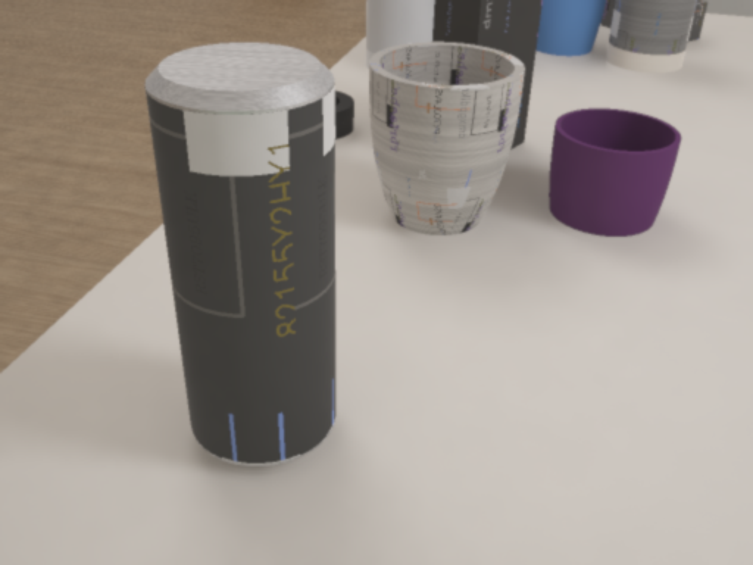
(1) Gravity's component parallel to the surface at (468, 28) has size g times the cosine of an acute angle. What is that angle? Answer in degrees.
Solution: about 0°
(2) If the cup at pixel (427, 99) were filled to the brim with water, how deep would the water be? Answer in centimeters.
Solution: about 8.1 centimetres
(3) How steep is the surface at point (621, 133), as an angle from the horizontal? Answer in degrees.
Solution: about 89°
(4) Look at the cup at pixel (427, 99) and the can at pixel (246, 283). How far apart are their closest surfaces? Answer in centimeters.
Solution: about 12.2 centimetres
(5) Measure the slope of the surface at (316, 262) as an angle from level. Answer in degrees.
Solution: about 90°
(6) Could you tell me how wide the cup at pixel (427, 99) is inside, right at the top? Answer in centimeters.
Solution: about 6.7 centimetres
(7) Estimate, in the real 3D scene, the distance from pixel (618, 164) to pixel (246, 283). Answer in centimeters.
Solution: about 23.8 centimetres
